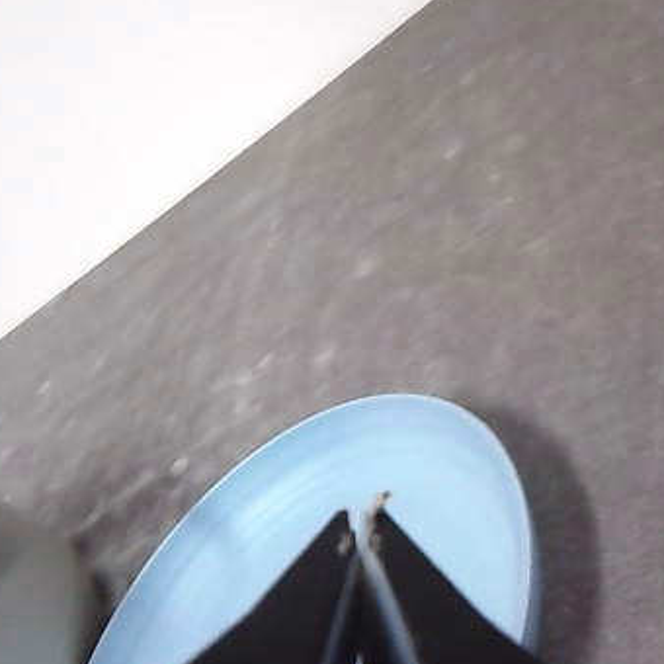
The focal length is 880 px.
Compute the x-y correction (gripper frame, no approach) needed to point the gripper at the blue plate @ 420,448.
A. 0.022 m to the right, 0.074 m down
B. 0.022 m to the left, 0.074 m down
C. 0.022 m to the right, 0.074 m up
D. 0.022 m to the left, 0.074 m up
A
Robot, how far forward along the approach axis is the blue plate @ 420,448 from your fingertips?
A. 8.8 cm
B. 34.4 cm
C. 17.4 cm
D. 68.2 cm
C
